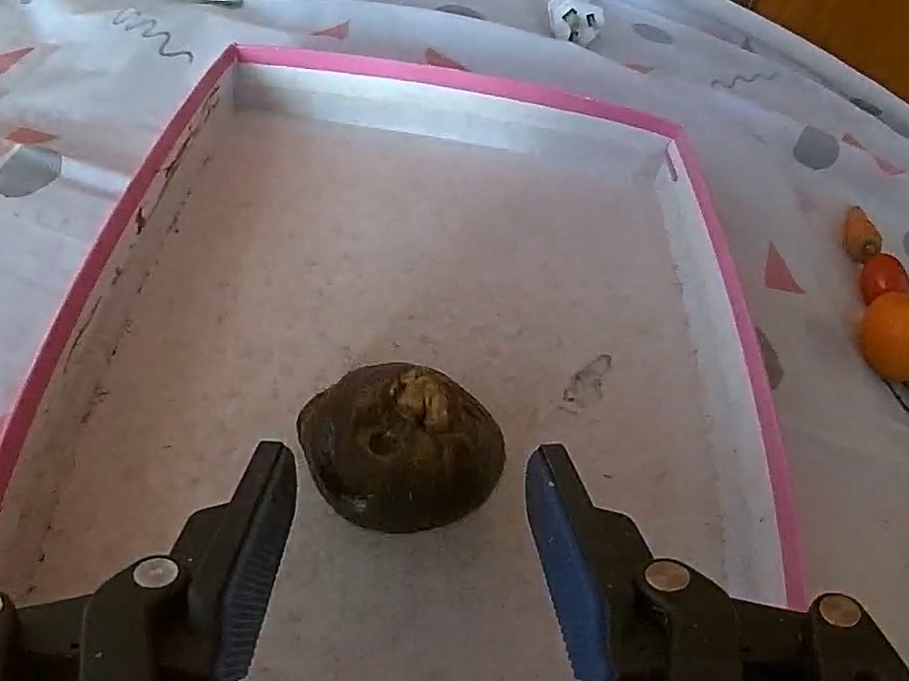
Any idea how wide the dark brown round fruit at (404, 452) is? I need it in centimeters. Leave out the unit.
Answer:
4
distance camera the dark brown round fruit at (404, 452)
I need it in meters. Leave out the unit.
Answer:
0.13
